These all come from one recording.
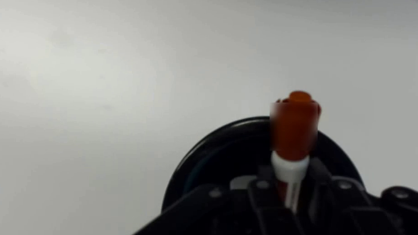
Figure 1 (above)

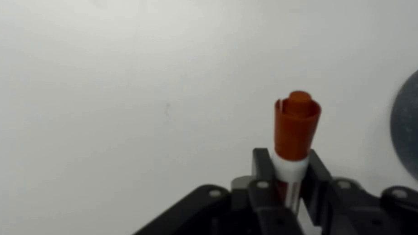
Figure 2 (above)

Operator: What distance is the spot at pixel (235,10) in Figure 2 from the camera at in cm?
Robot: 23.8 cm
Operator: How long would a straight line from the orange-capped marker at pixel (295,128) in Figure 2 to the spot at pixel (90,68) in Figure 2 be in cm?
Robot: 16.9 cm
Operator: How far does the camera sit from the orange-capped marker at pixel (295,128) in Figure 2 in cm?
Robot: 13.2 cm
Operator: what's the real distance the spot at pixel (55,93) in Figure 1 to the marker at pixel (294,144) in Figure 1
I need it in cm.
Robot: 19.8 cm
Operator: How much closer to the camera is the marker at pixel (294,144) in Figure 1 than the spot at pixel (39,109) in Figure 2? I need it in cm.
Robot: 10.6 cm
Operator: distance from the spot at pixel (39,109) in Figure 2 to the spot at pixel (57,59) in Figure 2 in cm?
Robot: 3.8 cm
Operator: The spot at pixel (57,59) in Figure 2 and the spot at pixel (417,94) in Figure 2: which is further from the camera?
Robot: the spot at pixel (57,59) in Figure 2
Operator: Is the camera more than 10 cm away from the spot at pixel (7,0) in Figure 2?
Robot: yes
